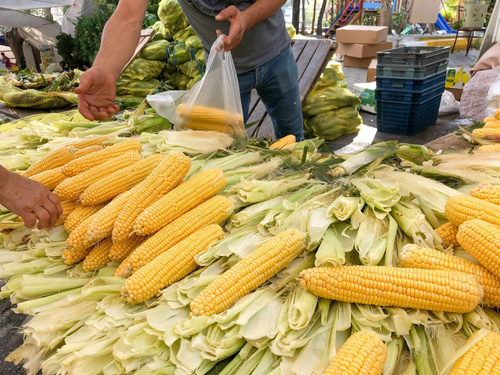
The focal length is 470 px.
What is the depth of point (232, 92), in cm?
181.3
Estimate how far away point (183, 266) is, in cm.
136.6
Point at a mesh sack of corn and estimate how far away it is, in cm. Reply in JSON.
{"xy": [334, 123], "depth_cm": 306.3}
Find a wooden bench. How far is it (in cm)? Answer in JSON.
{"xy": [307, 79], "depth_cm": 283.6}
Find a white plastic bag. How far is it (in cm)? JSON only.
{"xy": [214, 97], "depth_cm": 180.4}
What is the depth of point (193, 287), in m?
1.33
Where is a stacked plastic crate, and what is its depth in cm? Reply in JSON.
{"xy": [410, 88], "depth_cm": 286.2}
